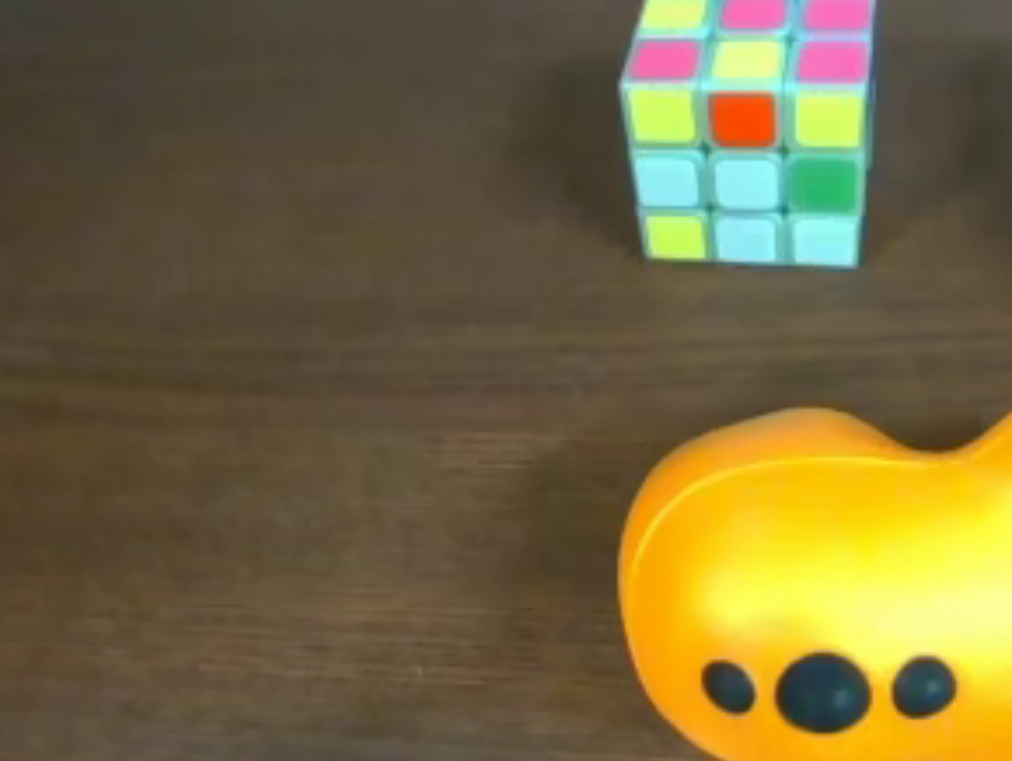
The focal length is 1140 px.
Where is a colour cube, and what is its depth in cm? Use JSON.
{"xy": [759, 19], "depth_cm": 26.8}
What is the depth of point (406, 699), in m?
0.24
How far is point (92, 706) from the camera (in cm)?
24.4
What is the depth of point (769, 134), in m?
0.26
